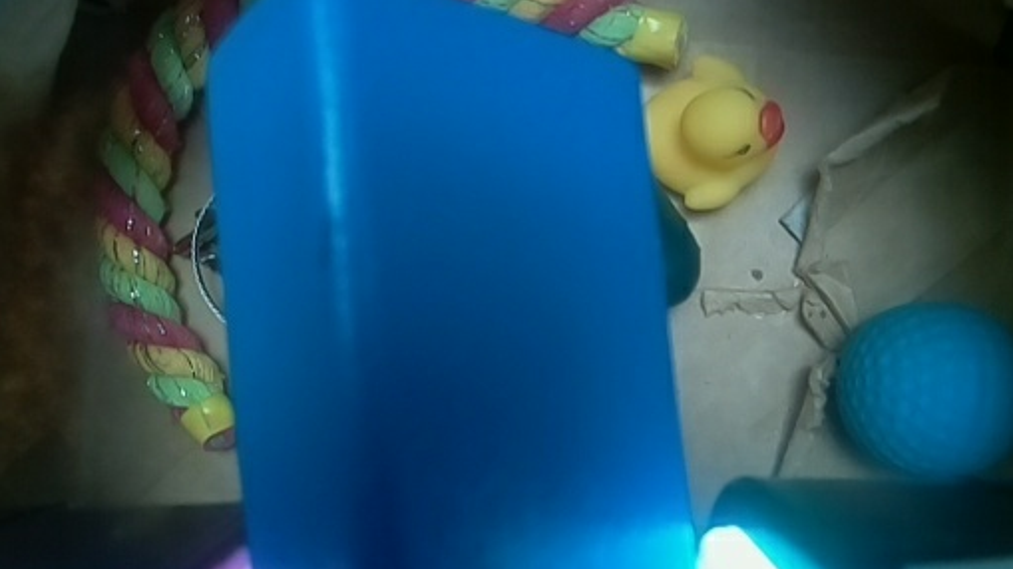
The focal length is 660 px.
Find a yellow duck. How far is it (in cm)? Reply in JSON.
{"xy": [717, 132], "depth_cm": 14.0}
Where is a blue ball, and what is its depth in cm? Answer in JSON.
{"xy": [934, 390], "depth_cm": 13.4}
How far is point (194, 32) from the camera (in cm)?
15.8
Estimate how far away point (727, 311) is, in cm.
16.7
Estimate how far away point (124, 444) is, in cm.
17.7
